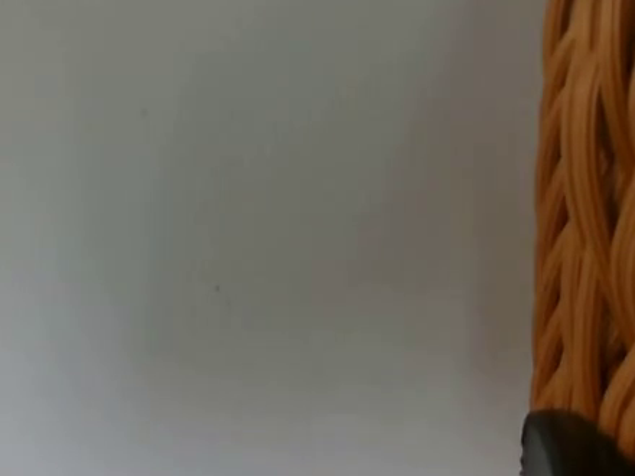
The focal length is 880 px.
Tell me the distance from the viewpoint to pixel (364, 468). Approximately 22.9 centimetres
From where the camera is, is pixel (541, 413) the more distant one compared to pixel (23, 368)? No
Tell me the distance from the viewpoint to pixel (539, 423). Approximately 13.8 centimetres
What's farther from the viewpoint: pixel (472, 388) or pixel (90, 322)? Pixel (472, 388)
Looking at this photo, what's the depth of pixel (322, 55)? Approximately 21.7 centimetres
